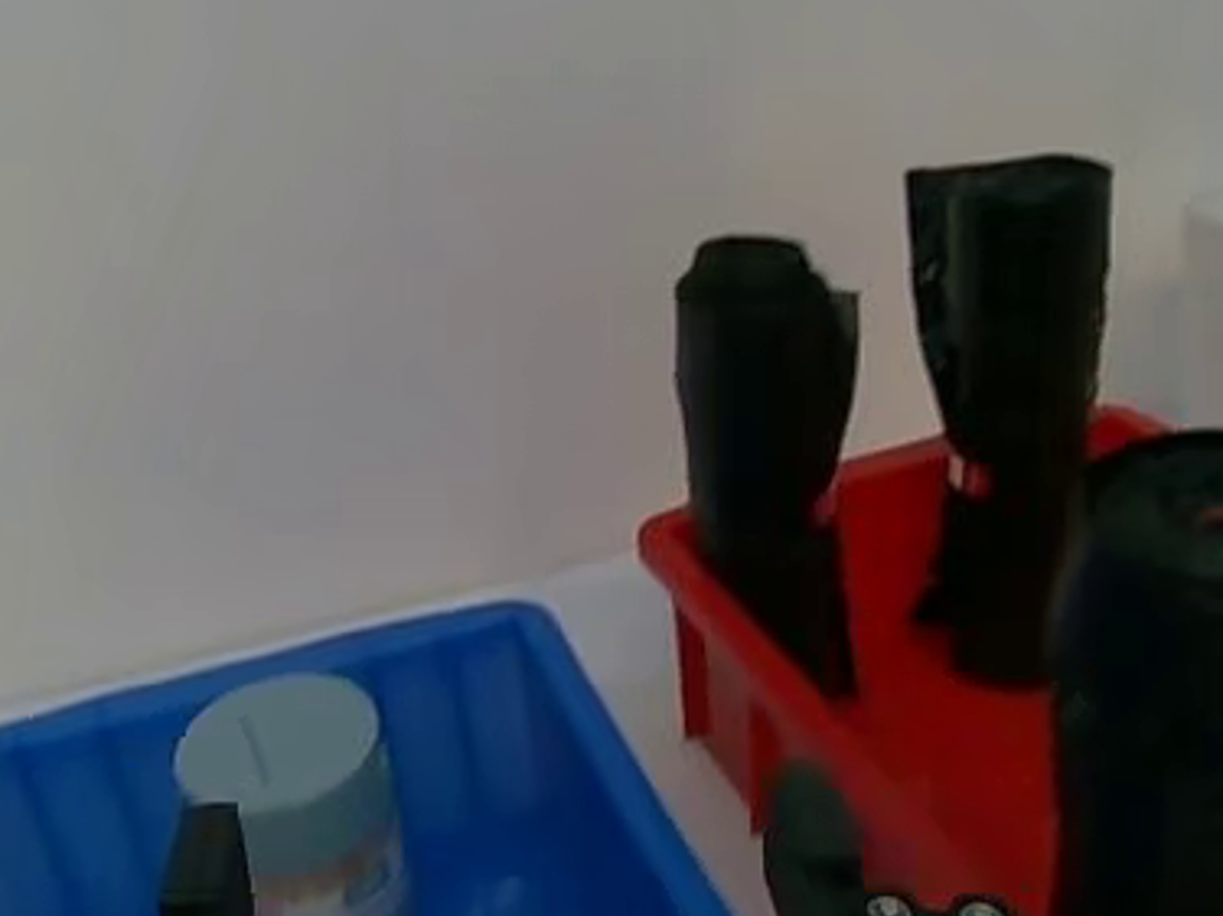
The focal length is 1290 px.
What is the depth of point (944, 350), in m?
0.38
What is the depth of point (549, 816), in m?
0.37
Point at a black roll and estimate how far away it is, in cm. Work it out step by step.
Location: (768, 340)
Edges: (689, 466), (836, 466)
Apparent size = 836 - 689 = 147 px
Real size ≈ 3.9 cm
Distance = focal length · real size / apparent size = 1290 · 3.9 / 147 = 34.2 cm
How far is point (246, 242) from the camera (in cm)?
42.7
